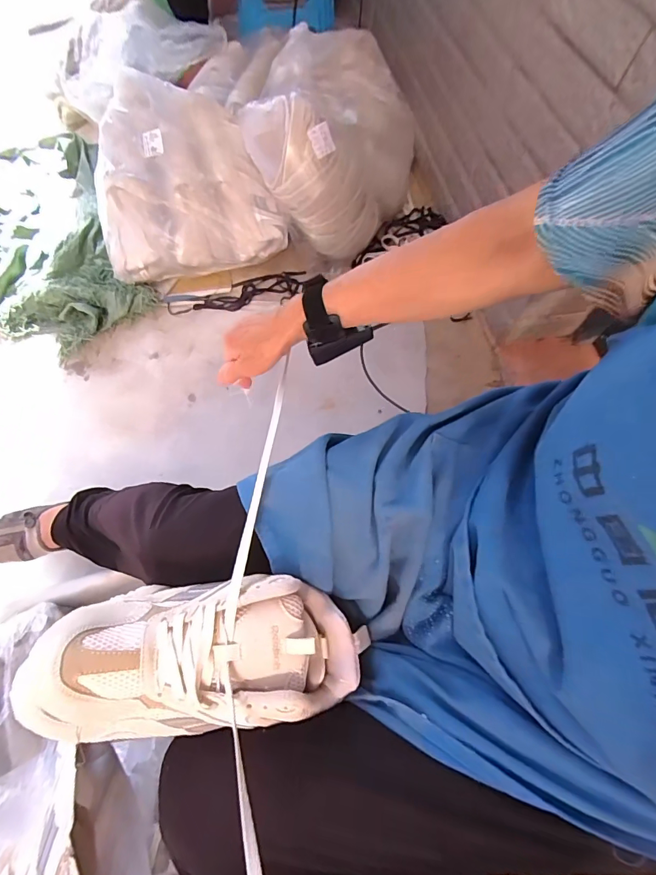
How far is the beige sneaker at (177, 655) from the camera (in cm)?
33.0
